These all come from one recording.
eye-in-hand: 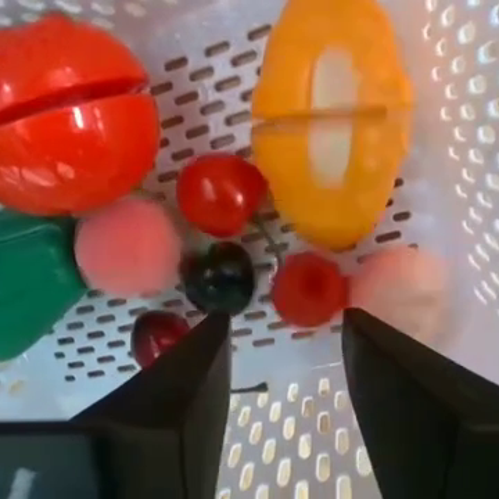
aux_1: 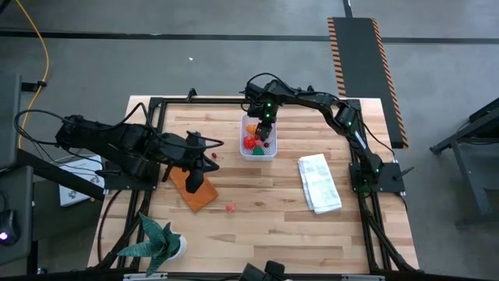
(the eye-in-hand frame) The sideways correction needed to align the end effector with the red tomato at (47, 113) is 5.9 centimetres left.
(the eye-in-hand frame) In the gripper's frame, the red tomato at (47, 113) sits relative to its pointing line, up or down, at 4.9 centimetres up.
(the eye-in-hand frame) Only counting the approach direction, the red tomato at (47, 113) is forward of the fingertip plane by 1.6 centimetres.
